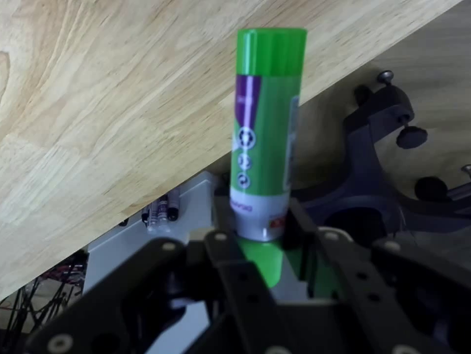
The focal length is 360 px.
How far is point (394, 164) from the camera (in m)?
1.600
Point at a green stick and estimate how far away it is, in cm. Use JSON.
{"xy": [266, 132], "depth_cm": 13.8}
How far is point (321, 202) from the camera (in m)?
1.401
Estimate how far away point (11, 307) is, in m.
2.926
